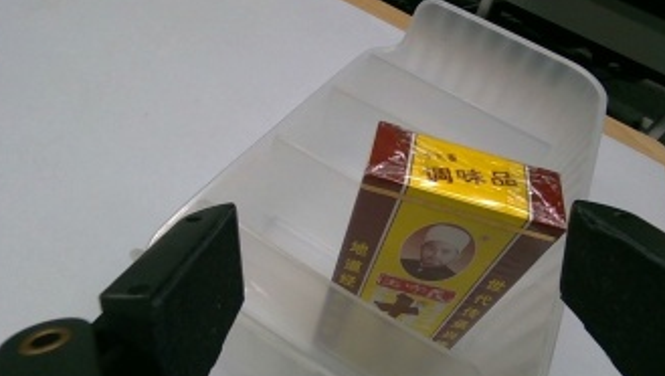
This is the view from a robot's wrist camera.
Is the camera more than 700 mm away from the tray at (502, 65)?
no
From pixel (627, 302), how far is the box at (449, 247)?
approx. 65 mm
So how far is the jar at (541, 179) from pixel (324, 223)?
not in this picture
